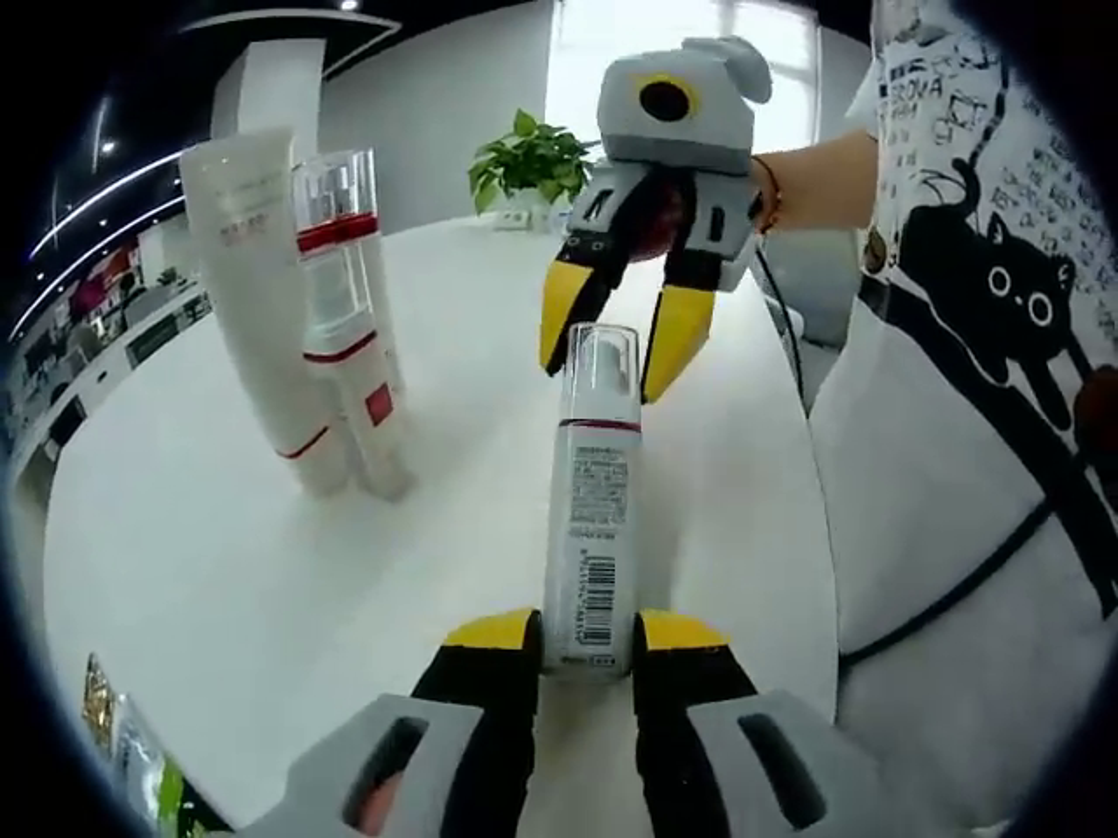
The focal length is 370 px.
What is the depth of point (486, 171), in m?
0.849
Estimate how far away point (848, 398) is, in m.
0.166
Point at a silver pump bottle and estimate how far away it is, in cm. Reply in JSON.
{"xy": [589, 524], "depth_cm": 10.9}
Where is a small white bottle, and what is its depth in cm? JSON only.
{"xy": [376, 419], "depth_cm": 15.1}
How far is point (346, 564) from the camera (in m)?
0.137
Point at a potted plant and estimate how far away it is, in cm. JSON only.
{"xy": [524, 166], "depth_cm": 82.2}
